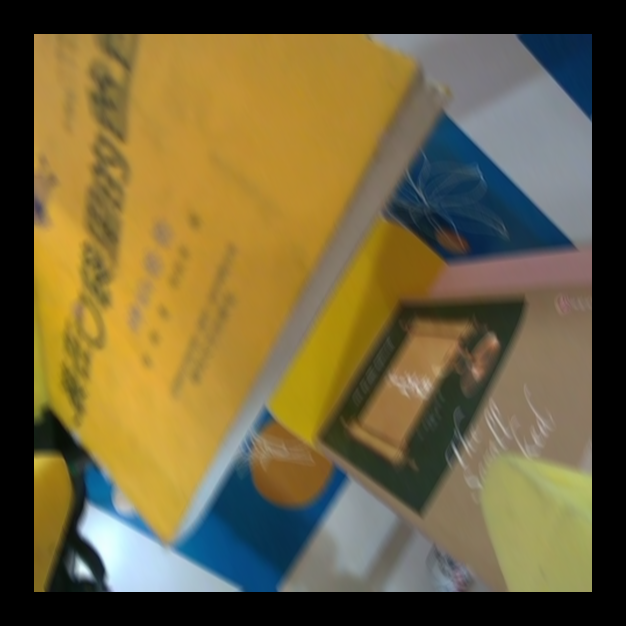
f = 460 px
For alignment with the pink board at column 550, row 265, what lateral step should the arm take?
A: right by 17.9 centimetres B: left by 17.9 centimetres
A

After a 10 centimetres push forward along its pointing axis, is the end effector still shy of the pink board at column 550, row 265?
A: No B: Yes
B

